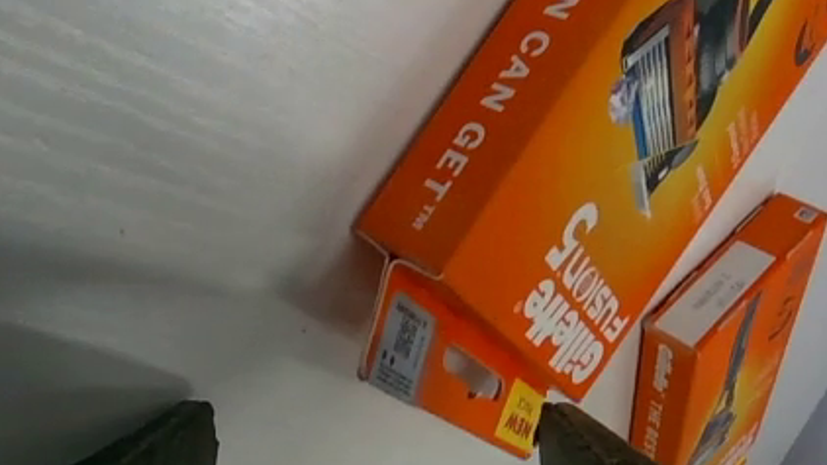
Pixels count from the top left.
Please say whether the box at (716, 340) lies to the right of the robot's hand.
Yes.
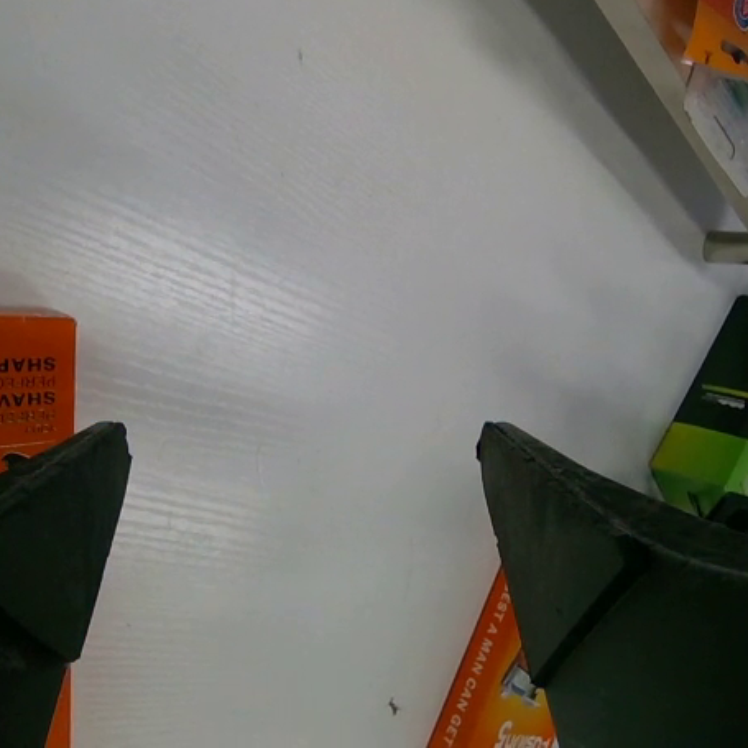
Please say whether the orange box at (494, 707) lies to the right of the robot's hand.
Yes.
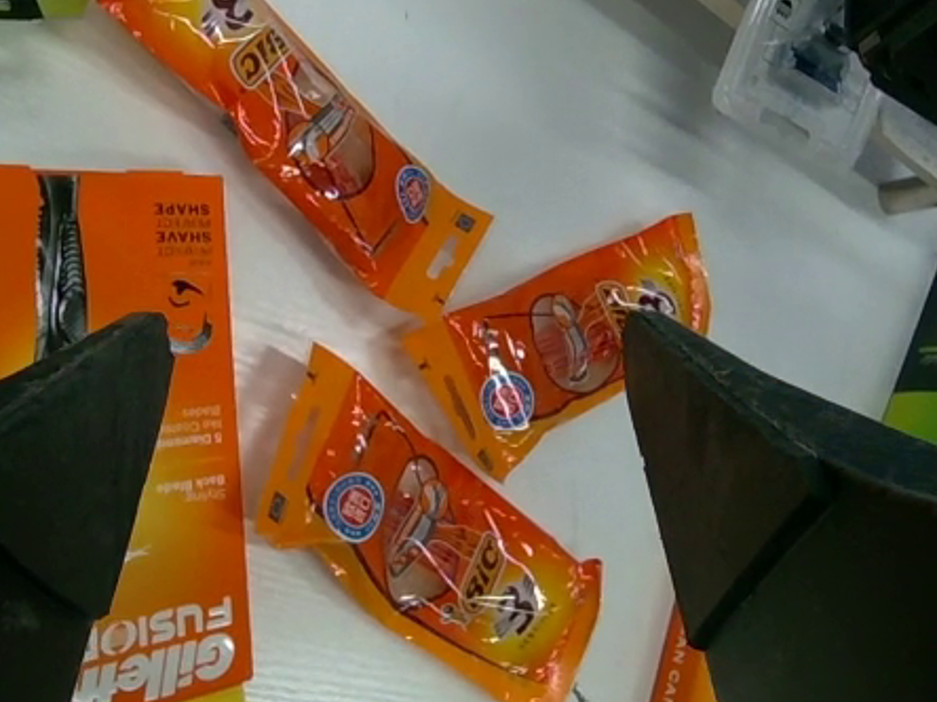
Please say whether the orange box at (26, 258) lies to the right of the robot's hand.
No.
